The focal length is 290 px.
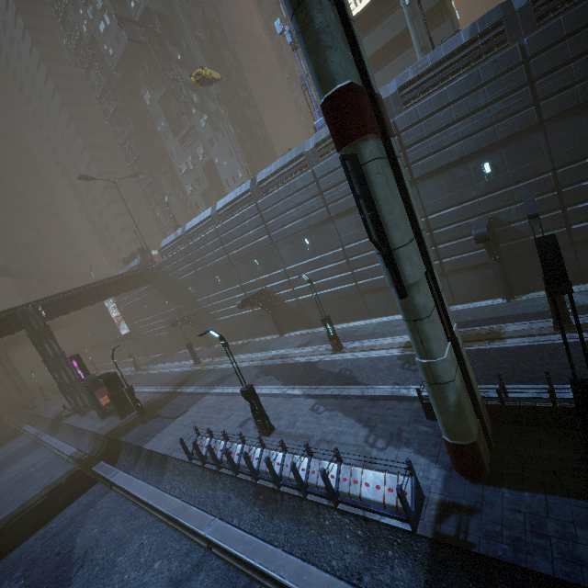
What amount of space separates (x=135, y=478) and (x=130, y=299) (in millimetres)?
34350

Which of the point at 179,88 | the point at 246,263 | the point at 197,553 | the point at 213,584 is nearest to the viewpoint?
the point at 213,584

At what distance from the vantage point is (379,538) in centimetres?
779

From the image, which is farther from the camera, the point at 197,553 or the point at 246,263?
the point at 246,263

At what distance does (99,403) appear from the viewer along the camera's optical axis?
25.8 metres

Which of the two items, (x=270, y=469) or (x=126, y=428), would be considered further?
(x=126, y=428)

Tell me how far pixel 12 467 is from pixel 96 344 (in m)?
28.0

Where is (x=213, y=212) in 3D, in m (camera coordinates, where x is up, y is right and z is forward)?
(7.97, -7.88, 28.83)

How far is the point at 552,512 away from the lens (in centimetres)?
650

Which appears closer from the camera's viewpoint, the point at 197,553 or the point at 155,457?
the point at 197,553

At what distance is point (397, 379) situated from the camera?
13.7 meters

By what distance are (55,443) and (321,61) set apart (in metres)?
34.7

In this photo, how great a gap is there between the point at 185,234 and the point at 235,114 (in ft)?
83.2

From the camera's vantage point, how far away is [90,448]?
75.6 feet

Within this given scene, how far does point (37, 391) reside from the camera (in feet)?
205

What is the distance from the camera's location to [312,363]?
19.2 m

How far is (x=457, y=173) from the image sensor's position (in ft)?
53.6

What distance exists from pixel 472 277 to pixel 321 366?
10692mm

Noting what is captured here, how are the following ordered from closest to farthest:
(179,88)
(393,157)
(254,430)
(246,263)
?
1. (393,157)
2. (254,430)
3. (246,263)
4. (179,88)

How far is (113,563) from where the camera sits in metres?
11.6

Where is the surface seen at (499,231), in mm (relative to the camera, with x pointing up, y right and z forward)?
(3395, 11240, 16094)

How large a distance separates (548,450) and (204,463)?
12.6 m

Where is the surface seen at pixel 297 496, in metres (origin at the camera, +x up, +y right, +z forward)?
(-6.70, 0.11, 9.72)
